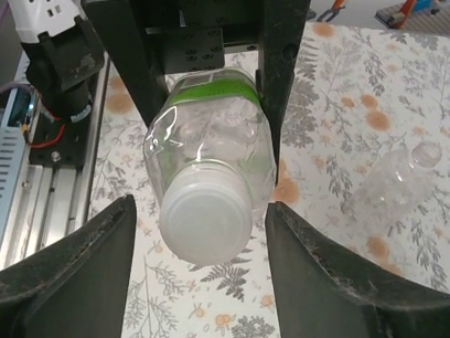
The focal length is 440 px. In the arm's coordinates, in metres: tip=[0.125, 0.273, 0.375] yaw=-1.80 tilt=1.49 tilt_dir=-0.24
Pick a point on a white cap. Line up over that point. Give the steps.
White cap: at (203, 211)
Where the gripper would land: (200, 209)
Gap right in the image ≈ 0.000 m
Gap up in the image ≈ -0.002 m
Image right, in the arm's axes = (cos(yaw), sin(yaw)) = (cos(-1.80), sin(-1.80)) = (-0.227, -0.974)
Image up, in the arm's axes = (-sin(yaw), cos(yaw)) = (0.974, -0.227)
Move = gap right * image right + gap up * image up = 0.000 * (-0.227, -0.974) + (-0.002) * (0.974, -0.227) = (-0.002, 0.000) m
New position = tip + move = (0.125, 0.273) + (-0.002, 0.000) = (0.123, 0.273) m
Distance to move = sqrt((-0.002)^2 + 0.000^2) = 0.002 m
Lined up before the move (within 0.02 m)? 0.002 < 0.02, so yes
